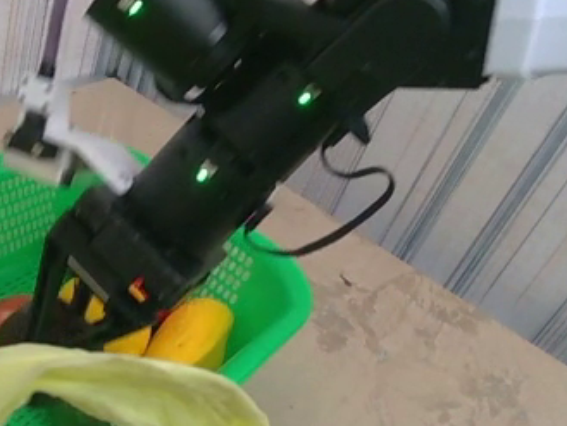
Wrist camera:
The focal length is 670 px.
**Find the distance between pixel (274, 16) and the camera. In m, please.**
Roughly 0.284 m from the viewpoint.

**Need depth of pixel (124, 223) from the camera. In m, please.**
I'd estimate 0.300 m.

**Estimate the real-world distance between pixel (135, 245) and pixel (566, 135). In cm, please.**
Best guess: 58.6 cm.

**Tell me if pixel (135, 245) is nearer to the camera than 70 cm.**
yes

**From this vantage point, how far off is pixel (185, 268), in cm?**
It's roughly 31.3 cm from the lens.

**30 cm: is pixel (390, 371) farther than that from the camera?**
yes

